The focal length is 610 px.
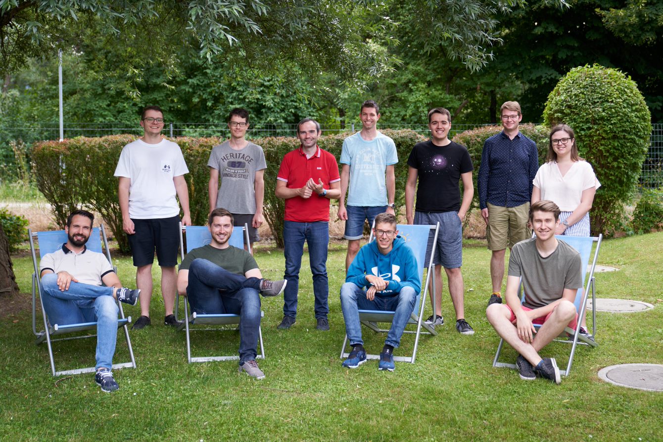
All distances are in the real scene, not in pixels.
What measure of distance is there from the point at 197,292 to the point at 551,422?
8.79ft

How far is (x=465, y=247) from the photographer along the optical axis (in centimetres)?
1081

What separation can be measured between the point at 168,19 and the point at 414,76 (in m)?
18.0

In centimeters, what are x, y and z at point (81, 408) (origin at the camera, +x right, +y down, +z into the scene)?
(-155, 116, 378)

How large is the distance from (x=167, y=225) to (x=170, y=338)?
41.3 inches

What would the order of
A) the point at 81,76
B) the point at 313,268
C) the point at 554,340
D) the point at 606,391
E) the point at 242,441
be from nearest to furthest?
1. the point at 242,441
2. the point at 606,391
3. the point at 554,340
4. the point at 313,268
5. the point at 81,76

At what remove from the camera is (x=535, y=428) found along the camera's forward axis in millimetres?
3457

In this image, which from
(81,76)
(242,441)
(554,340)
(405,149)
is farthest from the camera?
(81,76)

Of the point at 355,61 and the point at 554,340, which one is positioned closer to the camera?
the point at 554,340

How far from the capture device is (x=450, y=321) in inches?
231

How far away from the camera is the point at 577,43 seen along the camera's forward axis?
19.0 m

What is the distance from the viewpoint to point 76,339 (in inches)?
207

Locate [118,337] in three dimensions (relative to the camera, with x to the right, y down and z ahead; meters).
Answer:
(-1.87, 1.02, 5.32)

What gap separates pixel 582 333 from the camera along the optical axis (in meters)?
4.94

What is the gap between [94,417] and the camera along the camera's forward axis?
3645 millimetres

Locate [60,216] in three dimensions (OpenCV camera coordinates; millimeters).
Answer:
(-4499, -82, 10086)

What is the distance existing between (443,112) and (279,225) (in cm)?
537

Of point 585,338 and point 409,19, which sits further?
point 409,19

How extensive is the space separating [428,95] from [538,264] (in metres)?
18.8

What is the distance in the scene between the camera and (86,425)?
3.52 m

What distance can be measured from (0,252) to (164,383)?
10.7 ft

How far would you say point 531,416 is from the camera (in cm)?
362

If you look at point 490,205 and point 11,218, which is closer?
point 490,205
